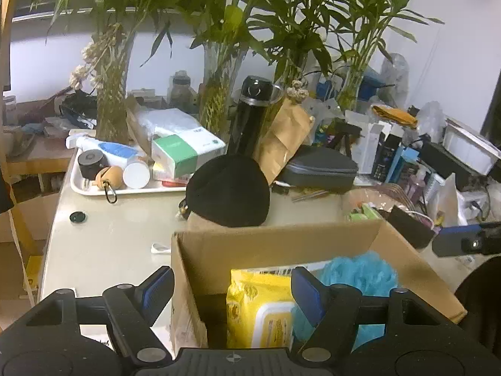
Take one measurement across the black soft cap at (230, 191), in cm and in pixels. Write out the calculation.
Real size ≈ 14.5 cm
Edges: (186, 191), (269, 191)
Size in the image = 269 − 186 = 83 px
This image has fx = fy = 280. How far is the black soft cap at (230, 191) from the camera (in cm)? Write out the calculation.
Depth = focal length × real size ÷ size in the image = 280 × 14.5 ÷ 83 = 48.9 cm
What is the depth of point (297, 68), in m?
0.695
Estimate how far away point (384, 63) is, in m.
1.243
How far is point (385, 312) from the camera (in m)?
0.086
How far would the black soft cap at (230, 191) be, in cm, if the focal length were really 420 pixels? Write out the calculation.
Depth = focal length × real size ÷ size in the image = 420 × 14.5 ÷ 83 = 73.4 cm
